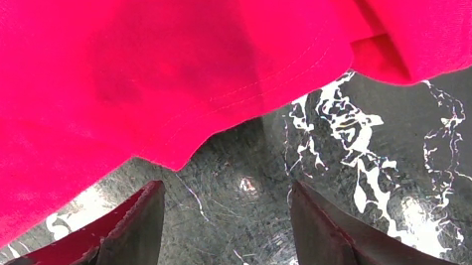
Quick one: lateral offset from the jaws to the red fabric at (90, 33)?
Just about 4 centimeters to the left.
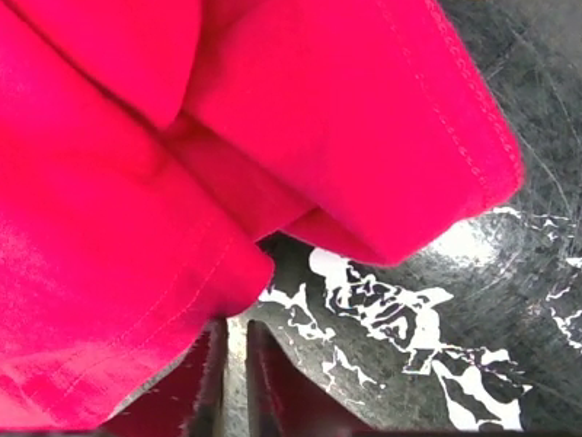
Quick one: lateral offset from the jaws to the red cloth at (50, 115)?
Just about 4 centimeters to the left.
